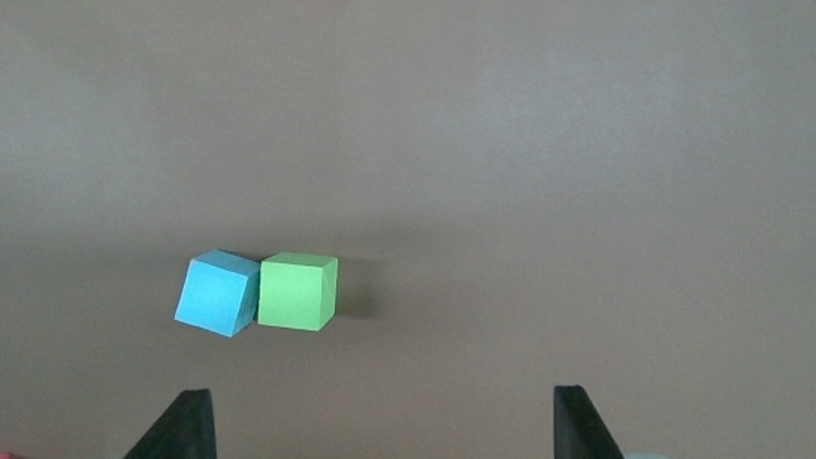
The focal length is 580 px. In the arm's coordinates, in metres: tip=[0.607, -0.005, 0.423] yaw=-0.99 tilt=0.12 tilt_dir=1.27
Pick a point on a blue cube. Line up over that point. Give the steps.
Blue cube: at (215, 293)
Spot straight below the gripper: (442, 234)
Offset right in the picture ≈ -0.211 m
Offset up in the picture ≈ -0.048 m
Picture right, in the arm's axes = (cos(yaw), sin(yaw)) = (cos(-0.99), sin(-0.99)) = (0.549, -0.836)
Picture up, in the arm's axes = (-sin(yaw), cos(yaw)) = (0.836, 0.549)
Move = offset right * picture right + offset up * picture up = -0.211 * (0.549, -0.836) + (-0.048) * (0.836, 0.549) = (-0.156, 0.150) m
New position = tip + move = (0.607, -0.005) + (-0.156, 0.150) = (0.451, 0.145) m
Distance to move = sqrt((-0.156)^2 + 0.150^2) = 0.216 m
Lined up before the move (within 0.02 m)? 0.216 >= 0.02, so no
